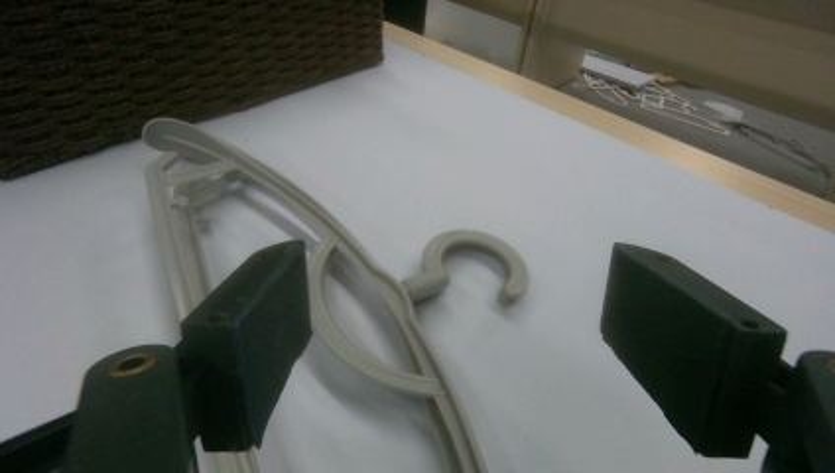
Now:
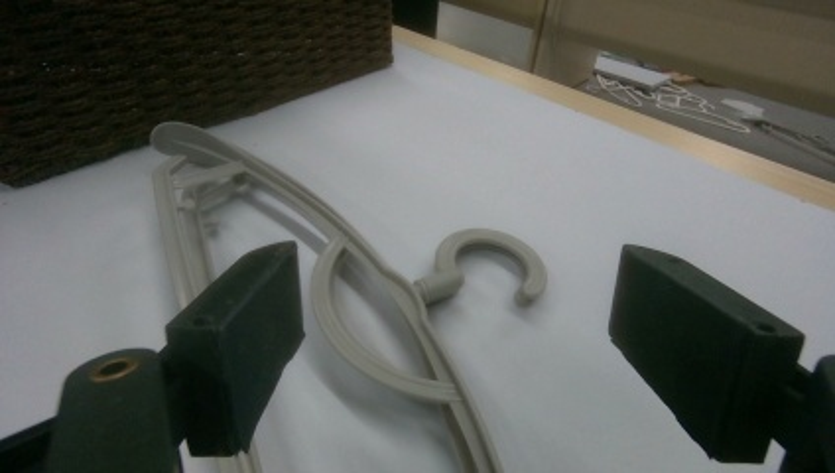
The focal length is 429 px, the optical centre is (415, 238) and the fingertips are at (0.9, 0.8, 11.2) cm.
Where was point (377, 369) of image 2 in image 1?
[365, 364]
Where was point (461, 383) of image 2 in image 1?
[446, 378]
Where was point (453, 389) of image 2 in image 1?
[438, 383]
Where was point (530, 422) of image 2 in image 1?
[510, 415]
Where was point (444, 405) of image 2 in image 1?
[428, 398]
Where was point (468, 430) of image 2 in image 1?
[451, 423]
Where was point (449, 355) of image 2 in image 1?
[435, 351]
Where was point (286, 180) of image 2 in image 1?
[278, 178]
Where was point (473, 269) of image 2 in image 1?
[458, 268]
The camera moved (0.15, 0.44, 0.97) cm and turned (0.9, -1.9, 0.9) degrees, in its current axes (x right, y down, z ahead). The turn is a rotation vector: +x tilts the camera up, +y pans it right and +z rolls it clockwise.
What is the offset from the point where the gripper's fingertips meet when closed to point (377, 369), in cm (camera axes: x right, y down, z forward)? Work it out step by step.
Same point in image 1: (365, 364)
Lens distortion: small
Without the rotation = (365, 364) rotated by (-0.9, 1.9, -0.9) degrees = (381, 372)
Shift in x = 381 - 377 = 4 px, too small to triangulate
Depth by eye ~ 19.9 cm
Right of the camera = (x - centre x) * depth / focal length = (377 - 415) * 19.9 / 429 = -1.8 cm
Down from the camera = (y - centre y) * depth / focal length = (369 - 238) * 19.9 / 429 = 6.1 cm
Offset = (right, down, depth) - fingertips = (-1.8, 6.1, 19.9) - (0.9, 0.8, 11.2) = (-2.7, 5.3, 8.7) cm
Would the fingertips close on that exact spot? no
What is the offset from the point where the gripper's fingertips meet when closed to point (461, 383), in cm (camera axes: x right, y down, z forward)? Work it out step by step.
Same point in image 1: (446, 378)
Lens distortion: small
Without the rotation = (446, 378) rotated by (-0.9, 1.9, -0.9) degrees = (463, 385)
Shift in x = 463 - 461 = 2 px, too small to triangulate
Depth by eye ~ 19.0 cm
Right of the camera = (x - centre x) * depth / focal length = (461 - 415) * 19.0 / 429 = 2.0 cm
Down from the camera = (y - centre y) * depth / focal length = (383 - 238) * 19.0 / 429 = 6.4 cm
Offset = (right, down, depth) - fingertips = (2.0, 6.4, 19.0) - (0.9, 0.8, 11.2) = (1.1, 5.6, 7.8) cm
Would the fingertips close on that exact spot? no
